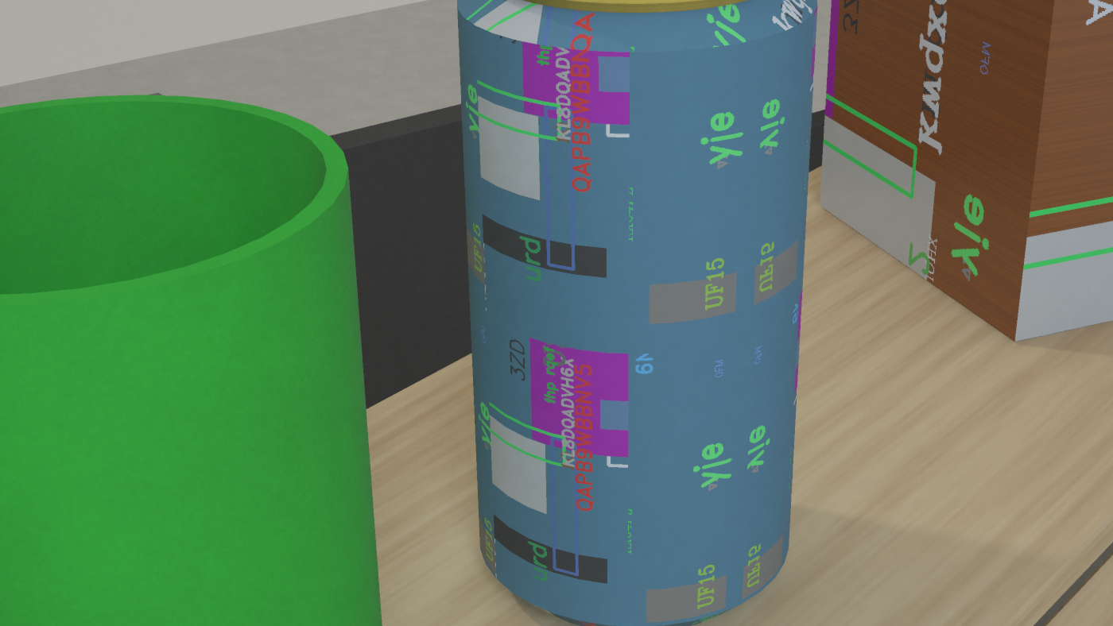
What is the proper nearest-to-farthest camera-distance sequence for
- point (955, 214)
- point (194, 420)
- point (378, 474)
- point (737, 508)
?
point (194, 420)
point (737, 508)
point (378, 474)
point (955, 214)

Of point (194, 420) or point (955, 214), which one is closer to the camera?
point (194, 420)

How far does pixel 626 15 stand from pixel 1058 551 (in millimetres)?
152

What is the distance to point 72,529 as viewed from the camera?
21.3cm

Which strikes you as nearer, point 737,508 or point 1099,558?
point 737,508

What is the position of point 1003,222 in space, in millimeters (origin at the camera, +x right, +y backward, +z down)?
(111, -420, -23)

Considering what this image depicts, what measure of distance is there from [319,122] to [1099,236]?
4127 millimetres

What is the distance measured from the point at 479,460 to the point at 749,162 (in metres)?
0.08

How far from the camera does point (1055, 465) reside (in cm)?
37.2

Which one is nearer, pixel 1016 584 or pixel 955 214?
pixel 1016 584

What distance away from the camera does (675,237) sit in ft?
0.91

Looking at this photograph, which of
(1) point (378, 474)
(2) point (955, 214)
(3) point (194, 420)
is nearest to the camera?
(3) point (194, 420)

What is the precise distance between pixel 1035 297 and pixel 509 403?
17.4 cm

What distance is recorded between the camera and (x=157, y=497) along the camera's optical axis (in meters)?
0.21

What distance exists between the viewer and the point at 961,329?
433 millimetres

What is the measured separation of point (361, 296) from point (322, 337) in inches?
22.36

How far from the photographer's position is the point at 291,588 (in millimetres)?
233

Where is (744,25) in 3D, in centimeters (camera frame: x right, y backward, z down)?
(3.0, -26.9, -4.6)

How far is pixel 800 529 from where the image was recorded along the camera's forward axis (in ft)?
1.15

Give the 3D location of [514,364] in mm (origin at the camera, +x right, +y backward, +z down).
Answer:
(-7, -298, 9)

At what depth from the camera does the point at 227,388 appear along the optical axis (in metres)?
0.21

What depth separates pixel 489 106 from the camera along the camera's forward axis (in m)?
0.28

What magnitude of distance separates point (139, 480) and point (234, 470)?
0.01 m
